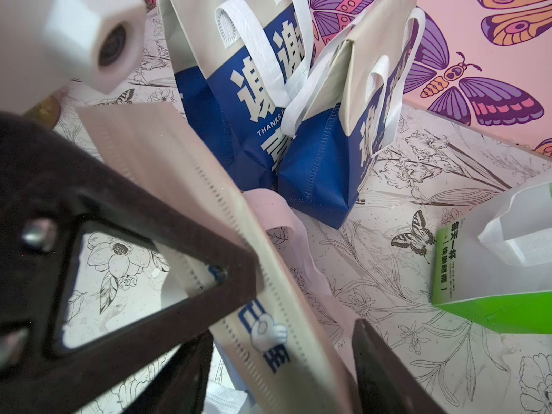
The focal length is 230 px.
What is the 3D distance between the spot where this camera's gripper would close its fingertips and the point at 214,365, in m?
0.261

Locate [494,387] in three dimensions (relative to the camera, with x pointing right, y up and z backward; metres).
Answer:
(0.297, -0.229, -0.312)

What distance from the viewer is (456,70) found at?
0.467 m

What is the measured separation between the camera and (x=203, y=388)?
8.7cm

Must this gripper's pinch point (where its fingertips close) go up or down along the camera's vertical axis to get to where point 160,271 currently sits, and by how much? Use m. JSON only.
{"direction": "down", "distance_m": 0.038}

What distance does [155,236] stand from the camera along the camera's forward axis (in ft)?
0.211

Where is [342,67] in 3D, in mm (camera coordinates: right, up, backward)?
(53, 104, -183)

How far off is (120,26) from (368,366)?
0.489ft

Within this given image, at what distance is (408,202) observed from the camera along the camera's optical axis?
1.380 ft

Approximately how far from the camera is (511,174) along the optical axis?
1.516 feet

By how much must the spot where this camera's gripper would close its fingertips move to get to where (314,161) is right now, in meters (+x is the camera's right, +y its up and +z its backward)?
(0.048, 0.106, -0.210)

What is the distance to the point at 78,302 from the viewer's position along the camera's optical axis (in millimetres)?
324

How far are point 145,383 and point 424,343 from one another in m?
0.374

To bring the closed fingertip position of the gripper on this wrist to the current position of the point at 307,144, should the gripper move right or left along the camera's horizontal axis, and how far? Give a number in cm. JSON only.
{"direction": "right", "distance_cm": 3.7}

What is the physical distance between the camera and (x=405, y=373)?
6.7 centimetres

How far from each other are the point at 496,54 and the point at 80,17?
0.625 metres

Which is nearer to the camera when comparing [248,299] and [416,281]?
[248,299]

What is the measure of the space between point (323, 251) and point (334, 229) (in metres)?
0.042

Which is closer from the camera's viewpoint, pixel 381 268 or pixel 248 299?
pixel 248 299

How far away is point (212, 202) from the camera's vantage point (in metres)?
0.095

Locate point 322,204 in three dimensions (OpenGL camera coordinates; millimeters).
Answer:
(68, 4, -335)

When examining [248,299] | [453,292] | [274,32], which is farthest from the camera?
[453,292]

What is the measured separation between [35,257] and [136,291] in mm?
340

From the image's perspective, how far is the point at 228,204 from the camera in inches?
3.74

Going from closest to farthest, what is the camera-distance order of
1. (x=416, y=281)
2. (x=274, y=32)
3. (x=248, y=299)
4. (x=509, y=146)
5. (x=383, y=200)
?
1. (x=248, y=299)
2. (x=274, y=32)
3. (x=416, y=281)
4. (x=383, y=200)
5. (x=509, y=146)

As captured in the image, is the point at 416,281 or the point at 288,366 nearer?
the point at 288,366

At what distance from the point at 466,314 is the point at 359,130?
29.0cm
